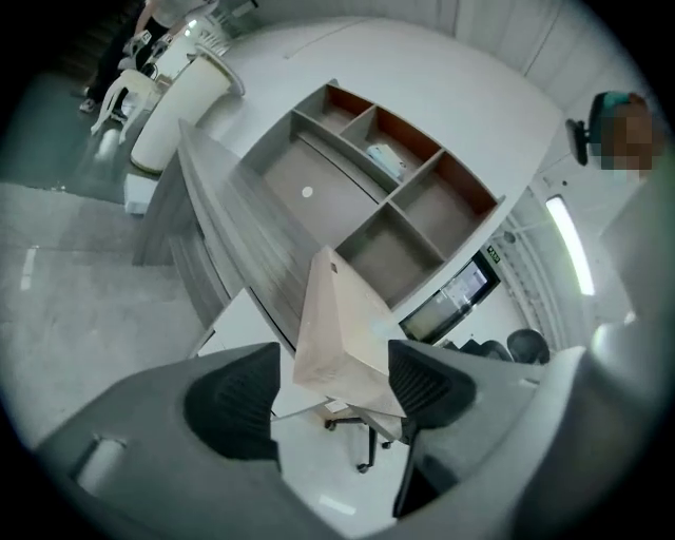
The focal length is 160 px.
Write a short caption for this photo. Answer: Gripper holding a pale box near a grey shelf
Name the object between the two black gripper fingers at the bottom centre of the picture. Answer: A pale beige box
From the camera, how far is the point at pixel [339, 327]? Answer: 12.4 cm
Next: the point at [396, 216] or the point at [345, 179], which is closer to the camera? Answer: the point at [396, 216]
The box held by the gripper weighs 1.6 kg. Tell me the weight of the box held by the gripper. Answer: The box held by the gripper weighs 1.6 kg.
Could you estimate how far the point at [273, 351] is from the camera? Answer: 8.1 cm
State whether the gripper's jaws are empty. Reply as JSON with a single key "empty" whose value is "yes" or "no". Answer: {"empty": "no"}
